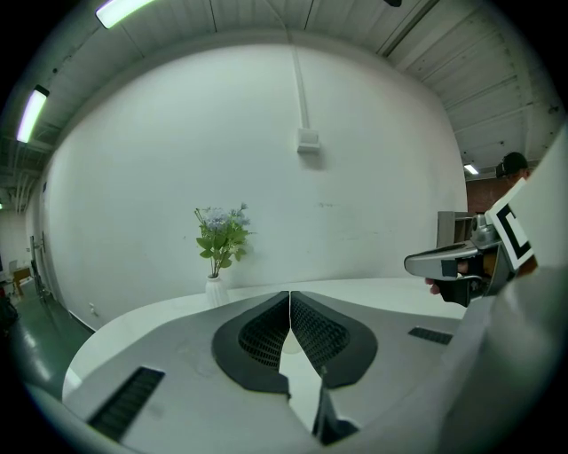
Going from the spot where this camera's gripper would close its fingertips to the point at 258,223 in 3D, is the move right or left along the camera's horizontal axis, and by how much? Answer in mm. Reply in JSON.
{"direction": "left", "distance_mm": 108}

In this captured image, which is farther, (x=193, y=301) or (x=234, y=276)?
(x=234, y=276)

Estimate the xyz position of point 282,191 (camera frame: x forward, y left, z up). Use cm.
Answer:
(48.9, 1.3, 12.9)

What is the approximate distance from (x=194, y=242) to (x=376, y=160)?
2.885 ft

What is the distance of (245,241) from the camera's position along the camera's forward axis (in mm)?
482

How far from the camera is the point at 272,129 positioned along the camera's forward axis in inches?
18.40

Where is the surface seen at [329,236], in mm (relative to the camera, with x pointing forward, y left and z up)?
(525, -176, -39)

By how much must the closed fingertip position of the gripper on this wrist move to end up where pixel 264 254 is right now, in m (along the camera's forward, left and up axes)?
(0.384, 0.087, -0.054)

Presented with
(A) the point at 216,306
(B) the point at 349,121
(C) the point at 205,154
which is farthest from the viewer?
(B) the point at 349,121

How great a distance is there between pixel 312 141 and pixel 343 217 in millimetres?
327

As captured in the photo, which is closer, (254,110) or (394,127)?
(254,110)

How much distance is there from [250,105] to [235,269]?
26.94 inches

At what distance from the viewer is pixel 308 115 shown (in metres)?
0.482

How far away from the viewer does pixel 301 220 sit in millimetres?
506

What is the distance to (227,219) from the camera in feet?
1.053

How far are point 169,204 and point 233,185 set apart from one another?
0.280 meters

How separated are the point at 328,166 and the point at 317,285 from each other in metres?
0.477

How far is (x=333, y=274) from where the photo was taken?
535 millimetres

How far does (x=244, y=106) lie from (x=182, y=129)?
28.4 centimetres

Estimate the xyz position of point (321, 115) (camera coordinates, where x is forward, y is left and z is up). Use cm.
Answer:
(49.0, -16.0, 49.8)

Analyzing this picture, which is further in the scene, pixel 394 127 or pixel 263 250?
pixel 394 127

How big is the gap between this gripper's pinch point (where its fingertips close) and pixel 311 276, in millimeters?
448

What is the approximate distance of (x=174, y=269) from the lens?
44.5 centimetres

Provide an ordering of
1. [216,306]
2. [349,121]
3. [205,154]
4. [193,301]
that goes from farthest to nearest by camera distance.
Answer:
[349,121] → [205,154] → [193,301] → [216,306]

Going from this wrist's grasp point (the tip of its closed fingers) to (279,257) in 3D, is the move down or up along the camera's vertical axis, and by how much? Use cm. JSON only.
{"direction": "down", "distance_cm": 6.5}

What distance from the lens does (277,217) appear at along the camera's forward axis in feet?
1.616

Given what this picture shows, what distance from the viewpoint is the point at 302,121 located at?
18.73 inches
